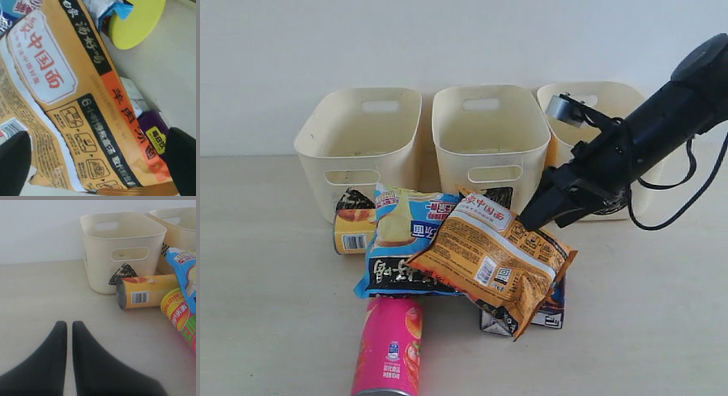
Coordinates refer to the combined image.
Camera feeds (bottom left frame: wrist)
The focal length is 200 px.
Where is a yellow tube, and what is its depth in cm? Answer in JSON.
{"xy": [149, 292], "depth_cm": 40.3}
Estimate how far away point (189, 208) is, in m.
0.616
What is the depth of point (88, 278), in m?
0.530
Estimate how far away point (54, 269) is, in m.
0.642
